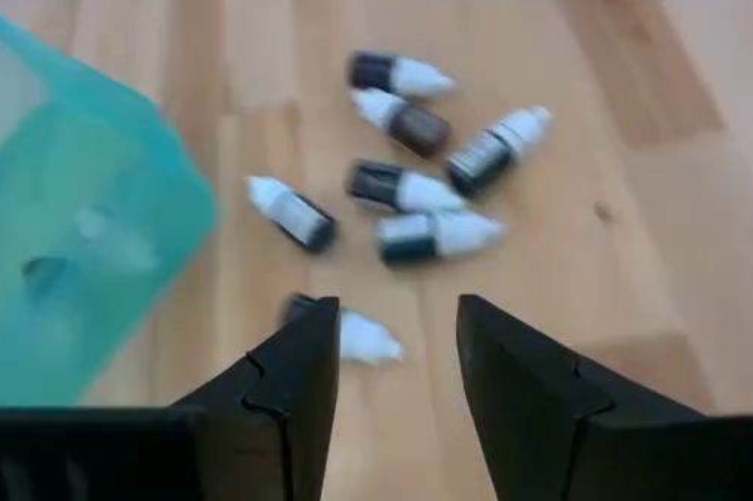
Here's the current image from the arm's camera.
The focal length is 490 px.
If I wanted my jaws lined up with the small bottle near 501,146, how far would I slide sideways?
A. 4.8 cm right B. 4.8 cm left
A.
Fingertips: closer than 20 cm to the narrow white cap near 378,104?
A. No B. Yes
B.
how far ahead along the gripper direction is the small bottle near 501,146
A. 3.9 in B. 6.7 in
A.
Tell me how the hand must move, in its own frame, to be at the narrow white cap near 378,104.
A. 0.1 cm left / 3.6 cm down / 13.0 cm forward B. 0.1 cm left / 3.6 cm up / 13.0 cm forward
B.
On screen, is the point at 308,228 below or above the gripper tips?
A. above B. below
A.
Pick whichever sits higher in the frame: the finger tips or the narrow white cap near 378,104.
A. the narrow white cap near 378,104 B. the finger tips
A.
